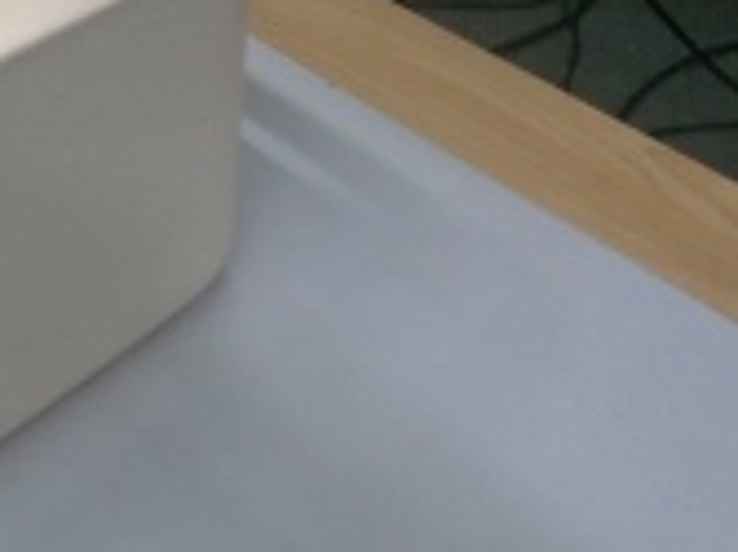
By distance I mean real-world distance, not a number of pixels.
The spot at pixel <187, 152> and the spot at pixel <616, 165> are 9.6 inches apart.
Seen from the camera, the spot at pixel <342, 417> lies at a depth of 12.7 inches.
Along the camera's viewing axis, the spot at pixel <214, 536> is 11.3 inches out.
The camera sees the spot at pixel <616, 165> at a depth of 17.8 inches.
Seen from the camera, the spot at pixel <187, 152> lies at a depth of 10.7 inches.
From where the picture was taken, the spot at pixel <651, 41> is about 63.3 inches away.
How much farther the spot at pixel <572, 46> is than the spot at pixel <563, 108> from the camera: 43.4 inches.
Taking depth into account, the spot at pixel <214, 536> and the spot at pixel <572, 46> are 55.8 inches apart.
